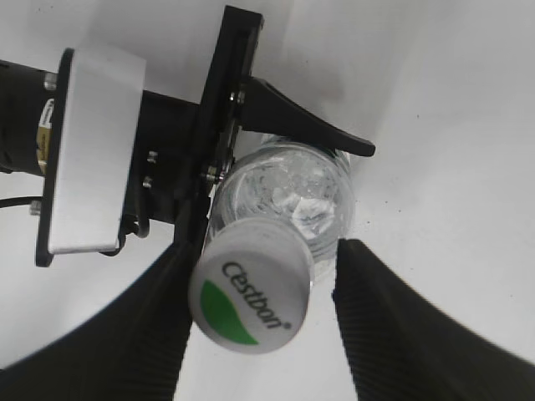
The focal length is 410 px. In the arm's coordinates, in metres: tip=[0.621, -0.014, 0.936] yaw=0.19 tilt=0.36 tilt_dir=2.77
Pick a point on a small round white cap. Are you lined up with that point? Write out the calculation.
Small round white cap: at (251, 293)
Spot straight below the gripper: (310, 203)
Offset right in the image ≈ 0.010 m, after correcting for the viewing angle (in raw pixels, the point is left of the landing spot)
Offset up in the image ≈ 0.017 m, after correcting for the viewing angle (in raw pixels, the point is below the landing spot)
Image right, in the arm's axes = (cos(yaw), sin(yaw)) = (cos(0.19), sin(0.19)) = (0.982, 0.189)
Image up, in the arm's axes = (-sin(yaw), cos(yaw)) = (-0.189, 0.982)
Move = offset right · image right + offset up · image up = 0.010 · (0.982, 0.189) + 0.017 · (-0.189, 0.982) = (0.007, 0.019) m
New position = tip + move = (0.621, -0.014) + (0.007, 0.019) = (0.628, 0.005) m
Distance to move = √(0.007² + 0.019²) = 0.02025 m
Lined up (within 0.02 m)? 0.02025 ≥ 0.02, so no
